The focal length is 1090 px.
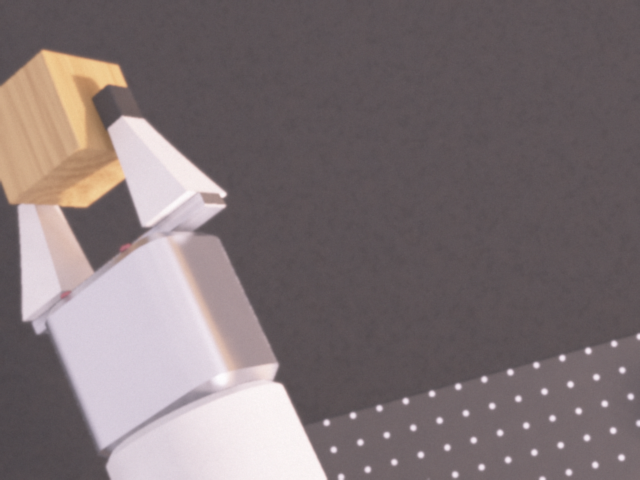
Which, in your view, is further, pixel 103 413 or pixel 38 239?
pixel 38 239

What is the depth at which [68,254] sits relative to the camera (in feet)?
1.40

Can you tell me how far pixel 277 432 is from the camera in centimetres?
36.8

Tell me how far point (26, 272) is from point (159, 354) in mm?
84

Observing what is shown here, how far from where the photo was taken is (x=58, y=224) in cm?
43.1

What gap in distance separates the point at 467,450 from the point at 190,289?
0.45 m

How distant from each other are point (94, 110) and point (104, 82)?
0.063 ft

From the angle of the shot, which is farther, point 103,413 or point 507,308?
point 507,308

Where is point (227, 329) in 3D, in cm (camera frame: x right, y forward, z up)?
(-3.2, 37.7, -3.1)

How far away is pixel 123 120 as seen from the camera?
403 mm

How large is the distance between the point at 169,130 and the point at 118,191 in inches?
4.13

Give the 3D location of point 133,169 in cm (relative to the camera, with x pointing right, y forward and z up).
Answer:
(-6.8, 39.7, 2.6)

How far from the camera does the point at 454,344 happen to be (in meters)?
1.39

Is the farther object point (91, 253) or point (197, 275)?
point (91, 253)

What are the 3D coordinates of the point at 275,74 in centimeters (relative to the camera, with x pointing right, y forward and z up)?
(-5.9, 145.4, 22.1)

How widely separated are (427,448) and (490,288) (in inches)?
25.80

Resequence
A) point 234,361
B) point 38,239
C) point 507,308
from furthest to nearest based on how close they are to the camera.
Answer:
point 507,308
point 38,239
point 234,361

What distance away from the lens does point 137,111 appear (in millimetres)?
412

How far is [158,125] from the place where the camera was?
144.2 centimetres

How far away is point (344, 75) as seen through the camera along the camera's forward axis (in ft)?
4.77

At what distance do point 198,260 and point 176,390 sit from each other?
0.155 feet

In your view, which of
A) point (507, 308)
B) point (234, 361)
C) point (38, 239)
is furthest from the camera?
point (507, 308)

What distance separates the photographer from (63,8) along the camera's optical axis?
146.9cm
